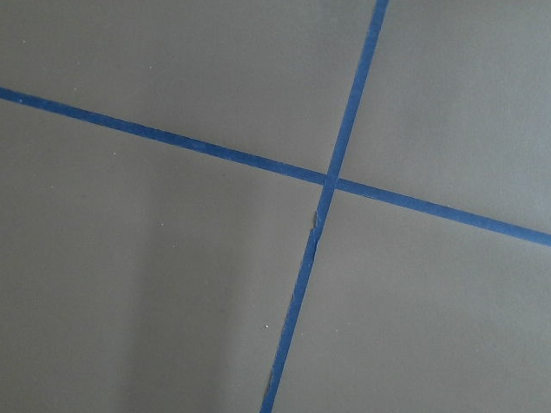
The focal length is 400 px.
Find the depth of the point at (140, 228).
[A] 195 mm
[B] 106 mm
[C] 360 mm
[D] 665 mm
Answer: C
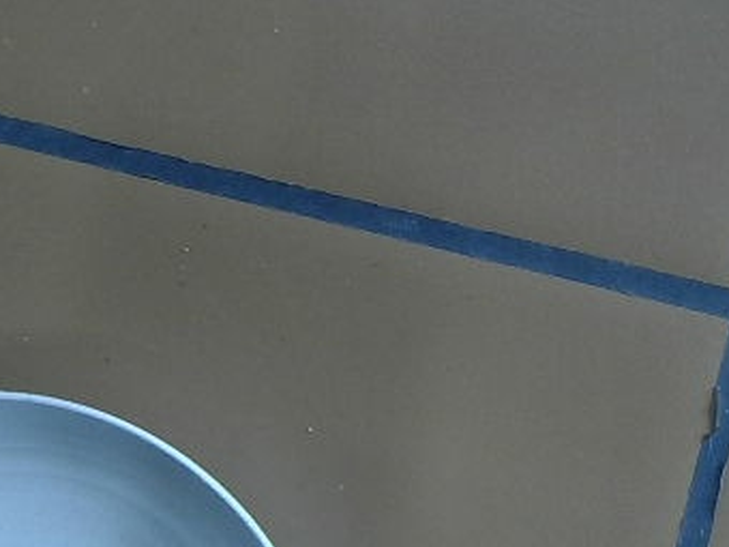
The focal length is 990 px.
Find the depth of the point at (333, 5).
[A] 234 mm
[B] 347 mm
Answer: B
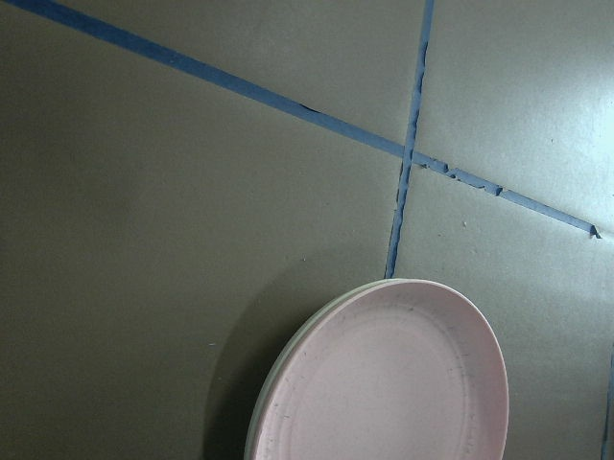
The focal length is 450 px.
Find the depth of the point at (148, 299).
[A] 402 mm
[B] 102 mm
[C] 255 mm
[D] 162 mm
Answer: C
